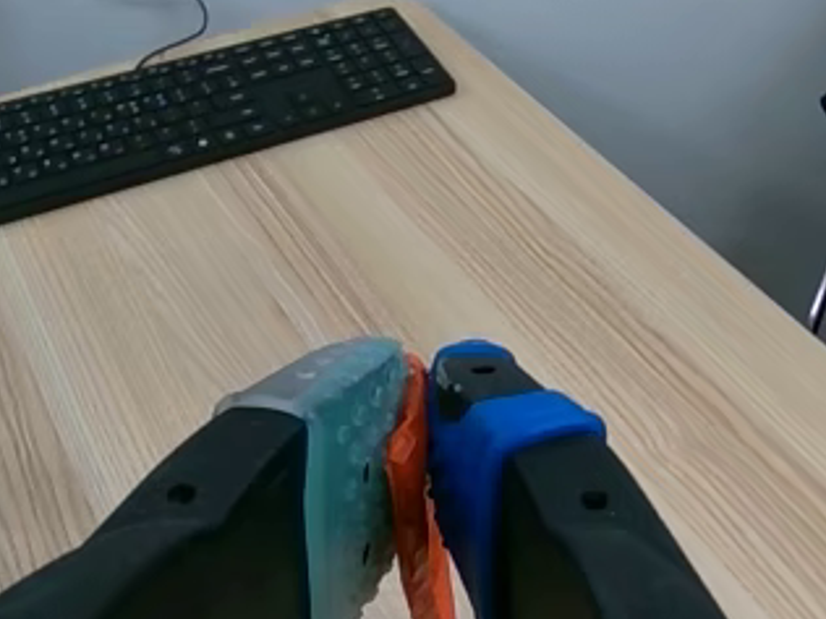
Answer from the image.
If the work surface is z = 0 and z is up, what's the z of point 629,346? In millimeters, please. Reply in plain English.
Its height is 0 millimeters.
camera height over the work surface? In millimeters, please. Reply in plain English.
The camera is at 433 millimeters.
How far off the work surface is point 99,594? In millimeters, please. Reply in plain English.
Its height is 367 millimeters.
